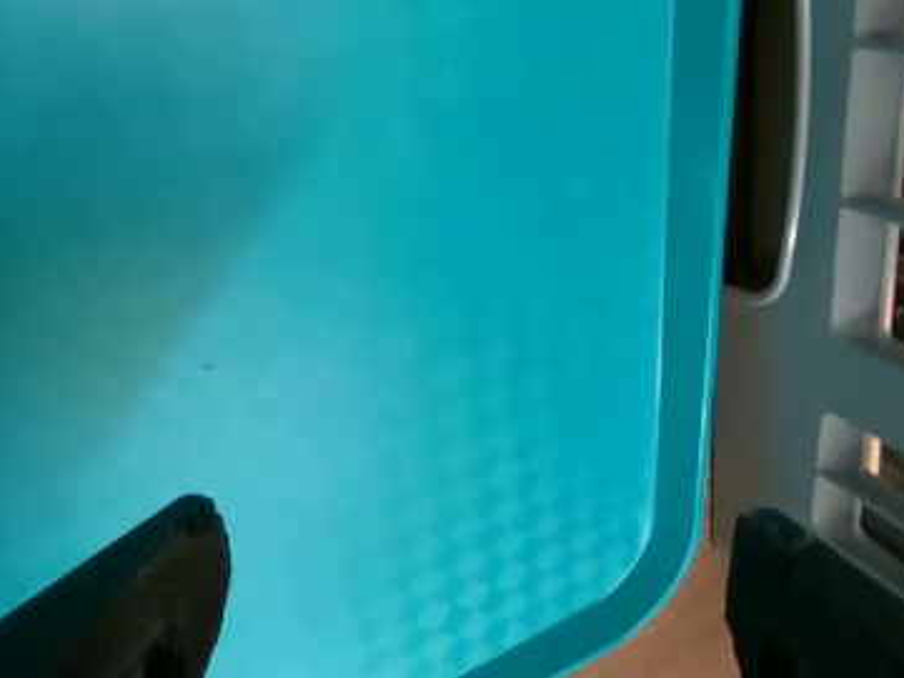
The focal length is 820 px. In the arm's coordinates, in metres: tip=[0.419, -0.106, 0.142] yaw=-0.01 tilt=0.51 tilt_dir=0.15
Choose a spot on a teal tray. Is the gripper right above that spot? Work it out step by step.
Teal tray: at (209, 93)
Spot straight below the gripper: (208, 196)
Gap right in the picture: about 0.003 m
Gap up in the picture: about 0.027 m
Picture right, in the arm's axes = (cos(yaw), sin(yaw)) = (cos(-0.01), sin(-0.01)) = (1.000, -0.010)
Picture up, in the arm's axes = (-sin(yaw), cos(yaw)) = (0.010, 1.000)
Move = gap right * picture right + gap up * picture up = 0.003 * (1.000, -0.010) + 0.027 * (0.010, 1.000) = (0.003, 0.027) m
New position = tip + move = (0.419, -0.106) + (0.003, 0.027) = (0.422, -0.079) m
Length of the move = sqrt(0.003^2 + 0.027^2) = 0.027 m
Lined up (within 0.02 m)? 0.027 >= 0.02, so no
